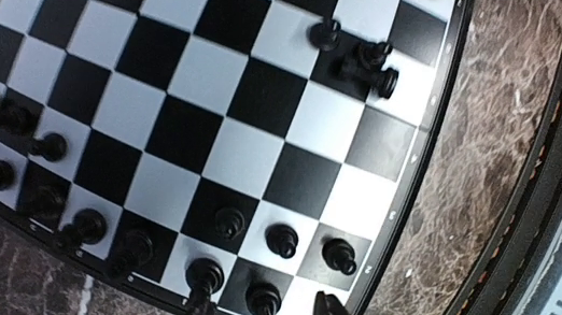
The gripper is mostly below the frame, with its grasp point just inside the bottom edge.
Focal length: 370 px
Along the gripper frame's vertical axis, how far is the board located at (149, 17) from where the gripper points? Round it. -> up by 6 centimetres
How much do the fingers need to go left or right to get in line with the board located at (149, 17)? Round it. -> left by 6 centimetres
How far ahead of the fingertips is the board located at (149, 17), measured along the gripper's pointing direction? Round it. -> roughly 12 centimetres
